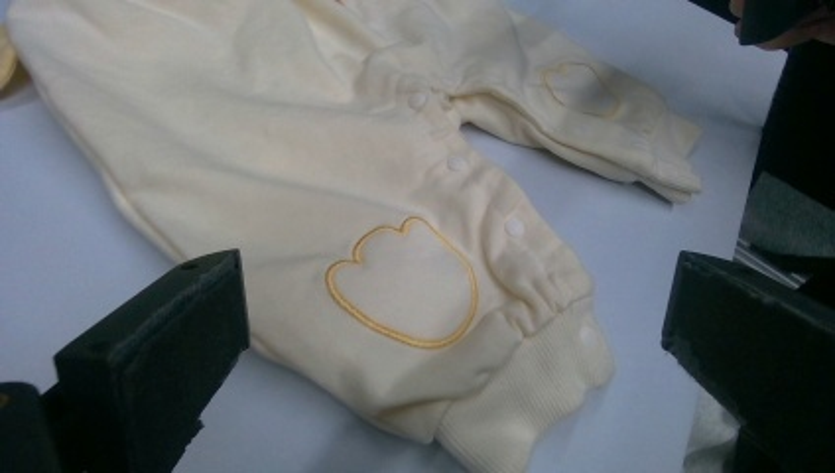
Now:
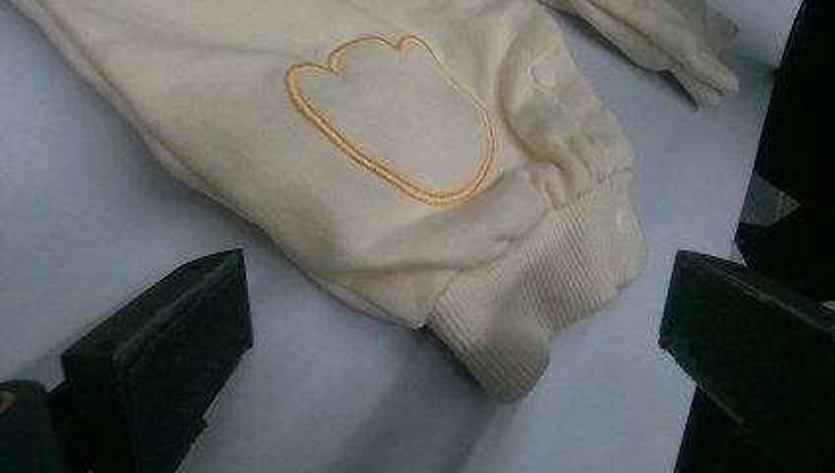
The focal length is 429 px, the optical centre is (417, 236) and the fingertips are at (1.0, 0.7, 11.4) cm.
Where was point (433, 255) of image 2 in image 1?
[432, 391]
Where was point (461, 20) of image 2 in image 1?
[448, 195]
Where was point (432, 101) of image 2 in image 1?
[427, 269]
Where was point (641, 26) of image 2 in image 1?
[603, 155]
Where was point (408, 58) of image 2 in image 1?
[409, 237]
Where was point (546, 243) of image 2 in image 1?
[522, 366]
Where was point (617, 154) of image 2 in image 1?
[574, 287]
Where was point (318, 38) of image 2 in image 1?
[345, 236]
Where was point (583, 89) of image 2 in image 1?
[547, 233]
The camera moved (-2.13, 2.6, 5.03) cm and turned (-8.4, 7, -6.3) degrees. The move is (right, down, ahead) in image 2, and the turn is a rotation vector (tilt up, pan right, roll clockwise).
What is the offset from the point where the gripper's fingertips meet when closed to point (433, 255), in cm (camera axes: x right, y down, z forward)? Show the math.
Match in image 1: (432, 391)
Lens distortion: small
Corrected for the turn = (432, 391) rotated by (8.4, -7, 6.3) degrees = (367, 322)
Parallax in y = 322 − 255 = 67 px
Pixels from centre = 322 − 236 = 86 px
Depth = (focal length × move down − pixels from centre × move ahead) / parallax = (429 × 2.6 − 86 × 5.03) / 67 = (1115.4 − 432.58) / 67 = 682.82 / 67 = 10.2 cm
Right of the camera = (x − centre x) × depth / focal length = (433 − 417) × 10.2 / 429 = 0.4 cm
Down from the camera = (y − centre y) × depth / focal length = (255 − 236) × 10.2 / 429 = 0.5 cm
Offset = (right, down, depth) − fingertips = (0.4, 0.5, 10.2) − (1.0, 0.7, 11.4) = (-0.6, -0.2, -1.2) cm
Between the fingers? yes
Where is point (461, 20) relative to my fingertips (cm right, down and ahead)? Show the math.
Match in image 1: (448, 195)
Lens distortion: small
Corrected for the turn = (448, 195) rotated by (8.4, -7, 6.3) degrees = (404, 131)
Parallax in y = 131 − 20 = 111 px
Pixels from centre = 131 − 236 = -105 px
Depth = (focal length × move down − pixels from centre × move ahead) / parallax = (429 × 2.6 − (-105) × 5.03) / 111 = (1115.4 − (-528.15)) / 111 = 1643.55 / 111 = 14.8 cm
Right of the camera = (x − centre x) × depth / focal length = (461 − 417) × 14.8 / 429 = 1.5 cm
Down from the camera = (y − centre y) × depth / focal length = (20 − 236) × 14.8 / 429 = -7.5 cm
Offset = (right, down, depth) − fingertips = (1.5, -7.5, 14.8) − (1.0, 0.7, 11.4) = (0.5, -8.2, 3.4) cm
Between the fingers? no
